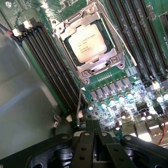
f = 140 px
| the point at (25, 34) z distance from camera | 8 inches |
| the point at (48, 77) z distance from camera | 9 inches |
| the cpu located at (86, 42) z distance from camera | 7 inches |
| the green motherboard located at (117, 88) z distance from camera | 8 inches |
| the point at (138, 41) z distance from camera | 7 inches |
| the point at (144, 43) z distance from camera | 7 inches |
